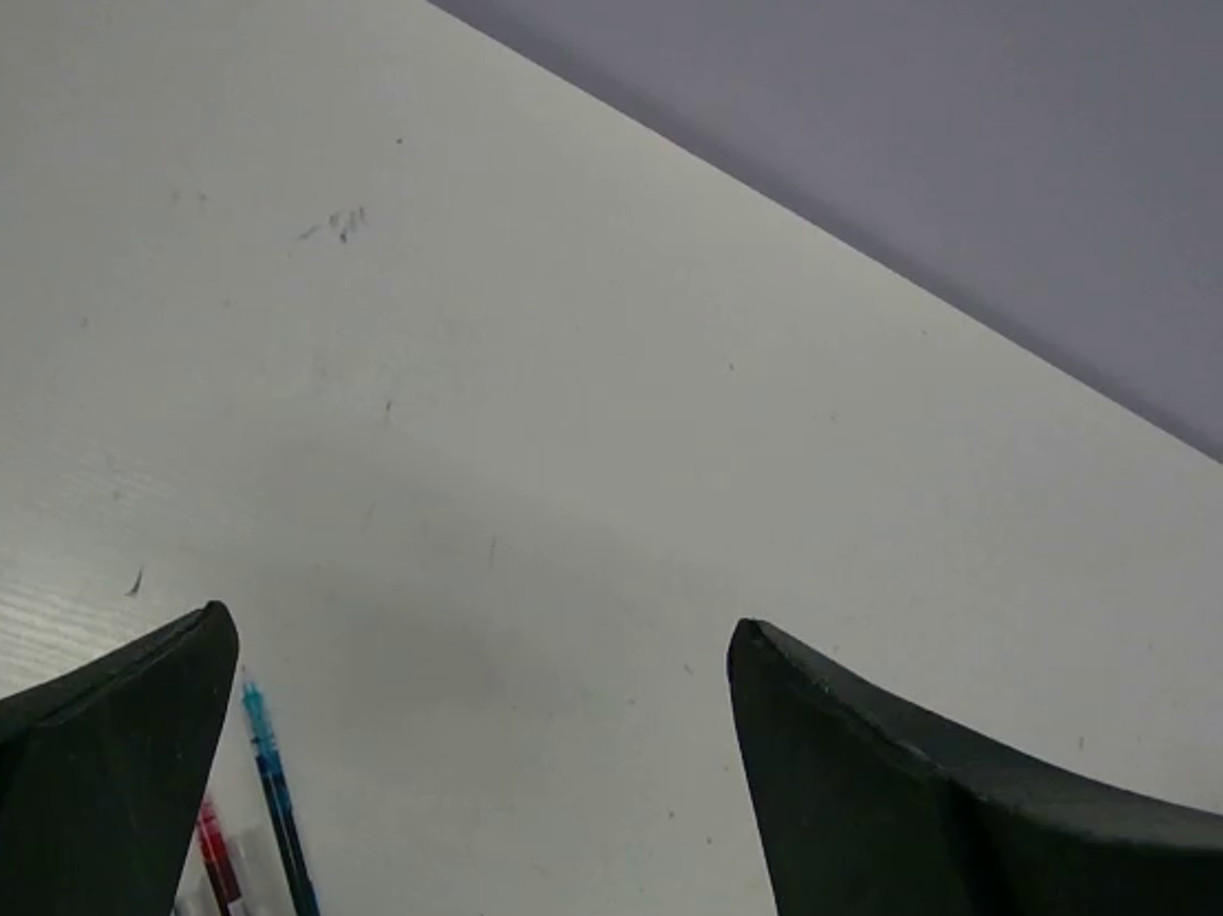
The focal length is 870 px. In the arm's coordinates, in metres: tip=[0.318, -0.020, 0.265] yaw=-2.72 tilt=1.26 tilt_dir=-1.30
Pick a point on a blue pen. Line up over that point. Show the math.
Blue pen: pixel (261, 729)
Where the gripper would land: (252, 750)
Offset right in the image ≈ 0.003 m
Offset up in the image ≈ 0.009 m
Image right, in the arm's axes = (cos(yaw), sin(yaw)) = (cos(-2.72), sin(-2.72)) = (-0.912, -0.409)
Image up, in the arm's axes = (-sin(yaw), cos(yaw)) = (0.409, -0.912)
Move = offset right × image right + offset up × image up = 0.003 × (-0.912, -0.409) + 0.009 × (0.409, -0.912) = (0.001, -0.009) m
New position = tip + move = (0.318, -0.020) + (0.001, -0.009) = (0.319, -0.029) m
Length of the move = √(0.001² + (-0.009)²) = 0.009 m
Lined up already (within 0.02 m)? 0.009 < 0.02, so yes
